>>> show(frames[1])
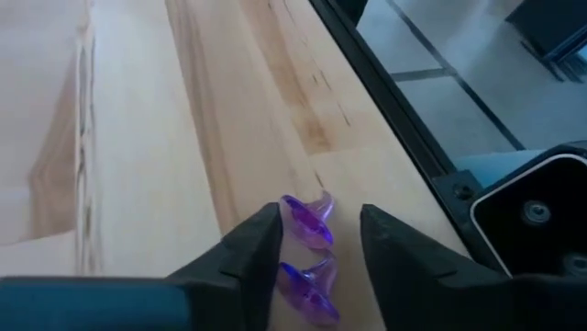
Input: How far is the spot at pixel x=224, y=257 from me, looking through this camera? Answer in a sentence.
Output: The spot at pixel x=224, y=257 sits about 7 cm away.
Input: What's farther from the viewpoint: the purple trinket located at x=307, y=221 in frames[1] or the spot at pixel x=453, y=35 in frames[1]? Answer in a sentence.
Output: The spot at pixel x=453, y=35 in frames[1] is further.
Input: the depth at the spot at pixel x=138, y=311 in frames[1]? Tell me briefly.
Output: Estimated at 4 cm.
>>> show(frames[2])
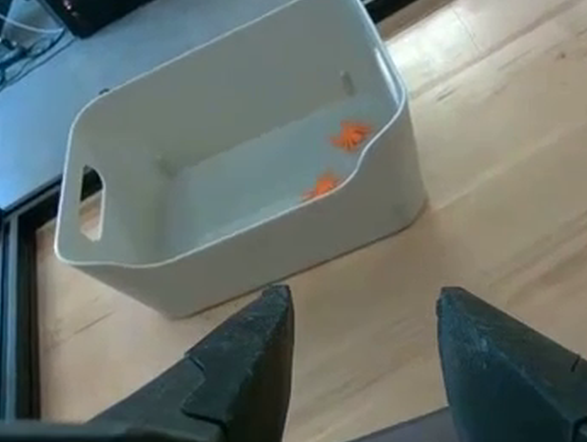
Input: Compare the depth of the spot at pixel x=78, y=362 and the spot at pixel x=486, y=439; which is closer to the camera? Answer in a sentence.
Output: The closer one is the spot at pixel x=486, y=439.
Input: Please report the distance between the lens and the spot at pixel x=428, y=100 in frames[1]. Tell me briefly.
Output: Looks like 158 cm.
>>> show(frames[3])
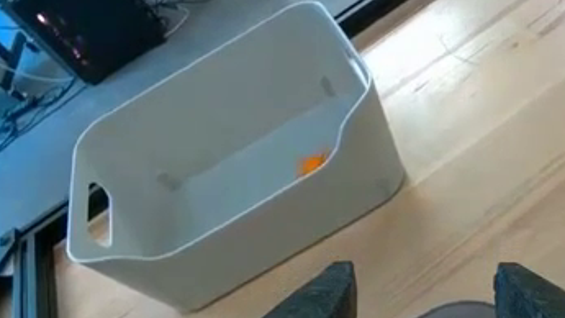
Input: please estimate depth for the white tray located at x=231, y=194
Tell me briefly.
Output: 40 cm.
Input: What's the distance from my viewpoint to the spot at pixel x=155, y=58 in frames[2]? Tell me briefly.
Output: Approximately 242 cm.
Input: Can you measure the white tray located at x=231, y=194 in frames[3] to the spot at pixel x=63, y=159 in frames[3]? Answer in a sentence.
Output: They're about 237 cm apart.
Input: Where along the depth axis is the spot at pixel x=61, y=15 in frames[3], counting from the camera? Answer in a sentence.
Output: It's about 281 cm away.
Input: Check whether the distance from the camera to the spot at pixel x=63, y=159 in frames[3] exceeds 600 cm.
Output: No
